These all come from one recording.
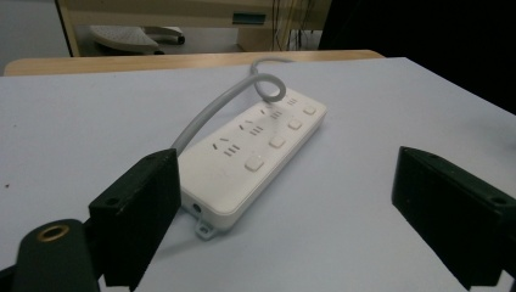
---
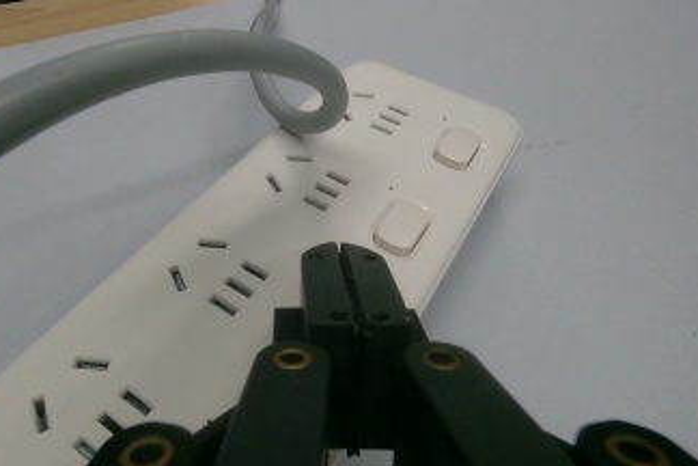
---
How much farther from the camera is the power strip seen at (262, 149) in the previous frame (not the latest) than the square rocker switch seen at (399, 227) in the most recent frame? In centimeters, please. 12.1 centimeters
